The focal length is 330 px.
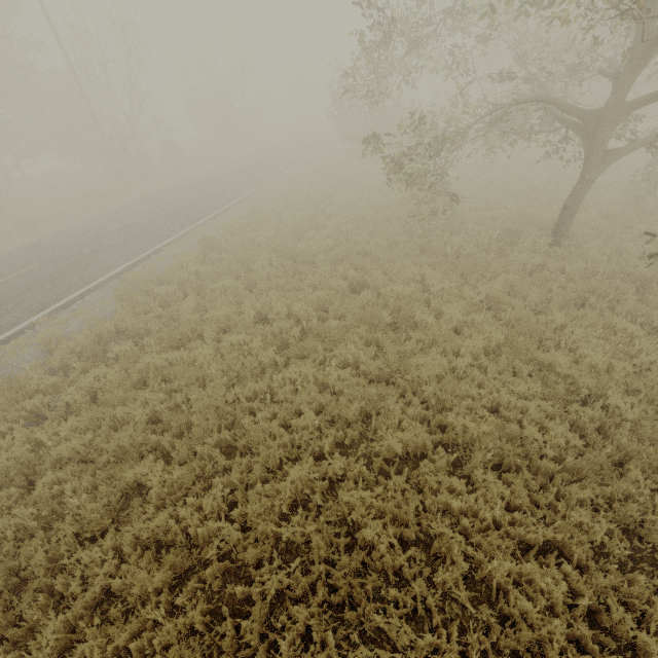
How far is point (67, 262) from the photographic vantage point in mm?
12578

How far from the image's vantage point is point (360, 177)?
19.1 meters

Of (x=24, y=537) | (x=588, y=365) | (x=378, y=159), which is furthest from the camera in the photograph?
(x=378, y=159)

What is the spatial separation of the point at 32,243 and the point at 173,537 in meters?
16.8

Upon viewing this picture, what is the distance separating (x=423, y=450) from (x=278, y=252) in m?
9.10

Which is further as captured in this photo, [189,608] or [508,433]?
[508,433]

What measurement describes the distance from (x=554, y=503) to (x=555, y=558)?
69cm

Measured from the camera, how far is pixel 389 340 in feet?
24.6

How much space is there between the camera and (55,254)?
1335 cm

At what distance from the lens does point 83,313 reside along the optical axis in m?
9.91

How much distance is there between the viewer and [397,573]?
432 cm

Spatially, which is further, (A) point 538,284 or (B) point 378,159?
(B) point 378,159

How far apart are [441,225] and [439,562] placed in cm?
1112

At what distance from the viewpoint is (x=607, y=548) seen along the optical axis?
4246 mm

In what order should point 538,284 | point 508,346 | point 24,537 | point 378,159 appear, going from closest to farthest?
1. point 24,537
2. point 508,346
3. point 538,284
4. point 378,159

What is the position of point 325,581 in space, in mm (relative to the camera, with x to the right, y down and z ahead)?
(-46, 3240, 4223)

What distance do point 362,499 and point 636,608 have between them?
3.25 meters

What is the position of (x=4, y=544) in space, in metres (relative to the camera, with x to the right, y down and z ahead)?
(-4.38, 2.91, 4.44)

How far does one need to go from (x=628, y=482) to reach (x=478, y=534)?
2.29 m

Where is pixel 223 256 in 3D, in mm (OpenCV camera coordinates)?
(-3846, -2645, 12008)

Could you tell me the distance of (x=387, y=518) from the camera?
457 centimetres

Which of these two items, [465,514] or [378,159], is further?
[378,159]

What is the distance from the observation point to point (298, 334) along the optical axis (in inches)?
308
